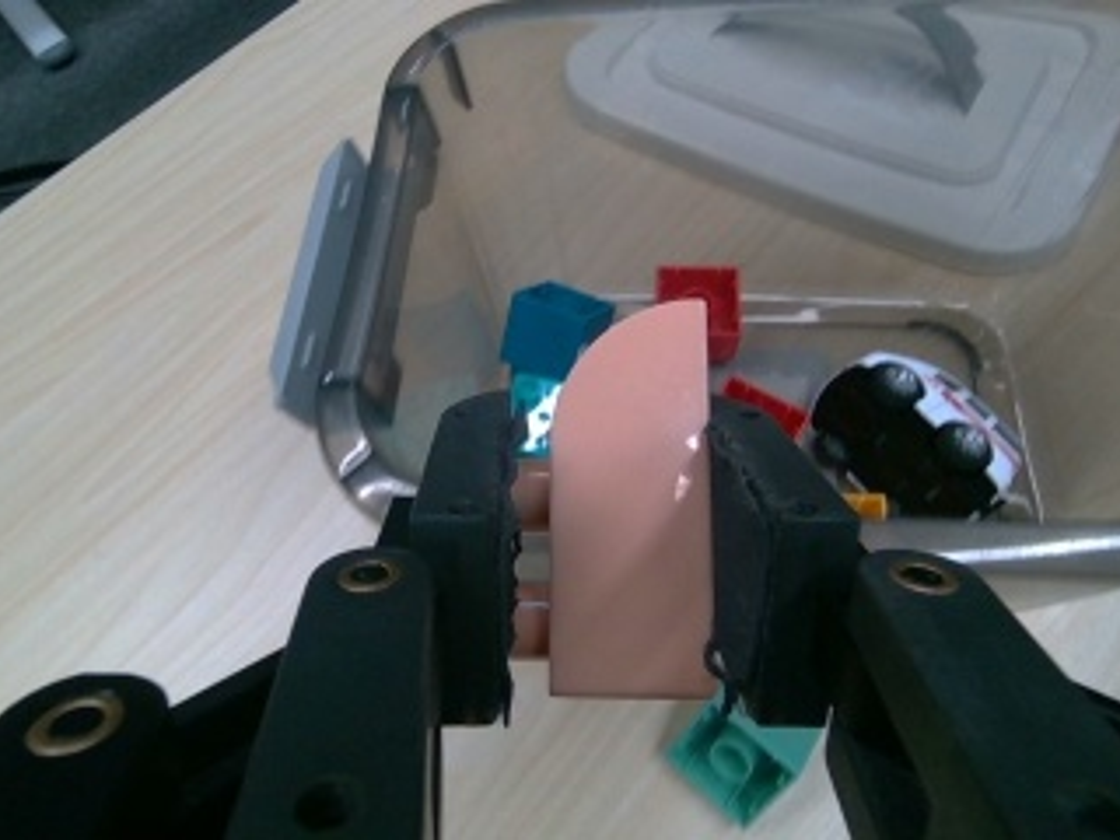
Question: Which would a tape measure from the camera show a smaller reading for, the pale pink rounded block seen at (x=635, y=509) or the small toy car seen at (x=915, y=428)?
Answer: The pale pink rounded block.

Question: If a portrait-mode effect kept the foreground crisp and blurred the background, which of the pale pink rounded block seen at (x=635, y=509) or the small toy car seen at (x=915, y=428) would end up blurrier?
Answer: The small toy car.

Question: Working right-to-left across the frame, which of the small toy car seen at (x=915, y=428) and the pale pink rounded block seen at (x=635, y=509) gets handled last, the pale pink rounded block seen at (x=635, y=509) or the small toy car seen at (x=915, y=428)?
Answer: The pale pink rounded block.

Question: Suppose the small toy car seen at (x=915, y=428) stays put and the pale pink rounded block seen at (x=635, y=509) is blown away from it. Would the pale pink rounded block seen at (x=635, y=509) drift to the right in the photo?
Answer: No.

